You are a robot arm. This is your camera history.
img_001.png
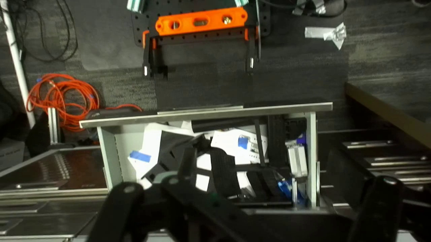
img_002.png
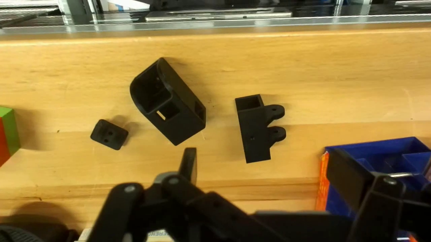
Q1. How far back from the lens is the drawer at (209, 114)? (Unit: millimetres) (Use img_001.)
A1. Roughly 547 mm.

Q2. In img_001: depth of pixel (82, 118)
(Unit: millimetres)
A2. Roughly 1394 mm.

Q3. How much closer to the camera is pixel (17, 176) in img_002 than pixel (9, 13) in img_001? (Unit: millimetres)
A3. 986 mm.

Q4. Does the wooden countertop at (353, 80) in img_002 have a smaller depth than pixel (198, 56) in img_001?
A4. Yes.

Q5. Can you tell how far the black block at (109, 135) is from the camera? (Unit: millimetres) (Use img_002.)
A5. Roughly 310 mm.

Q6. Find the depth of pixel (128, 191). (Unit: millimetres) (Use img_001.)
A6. Roughly 105 mm.

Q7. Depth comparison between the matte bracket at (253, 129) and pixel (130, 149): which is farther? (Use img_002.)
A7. Pixel (130, 149).

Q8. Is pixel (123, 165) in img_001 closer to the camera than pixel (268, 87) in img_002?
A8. No.

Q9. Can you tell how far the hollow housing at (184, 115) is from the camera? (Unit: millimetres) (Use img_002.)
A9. Roughly 262 mm.

